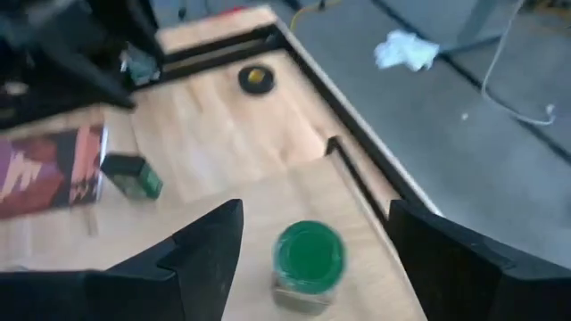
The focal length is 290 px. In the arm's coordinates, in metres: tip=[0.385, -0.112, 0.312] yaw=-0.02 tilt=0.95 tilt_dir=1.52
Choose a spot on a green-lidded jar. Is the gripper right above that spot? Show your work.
Green-lidded jar: pixel (307, 254)
Where the gripper would land: (304, 263)
Gap right in the picture ≈ 0.002 m
Gap up in the picture ≈ 0.006 m
Picture right, in the arm's axes = (cos(yaw), sin(yaw)) = (cos(-0.02), sin(-0.02)) = (1.000, -0.020)
Picture up, in the arm's axes = (-sin(yaw), cos(yaw)) = (0.020, 1.000)
Move = gap right × picture right + gap up × picture up = 0.002 × (1.000, -0.020) + 0.006 × (0.020, 1.000) = (0.002, 0.006) m
New position = tip + move = (0.385, -0.112) + (0.002, 0.006) = (0.387, -0.106) m
Length of the move = √(0.002² + 0.006²) = 0.006 m
Lined up (within 0.02 m)? 0.006 < 0.02, so yes
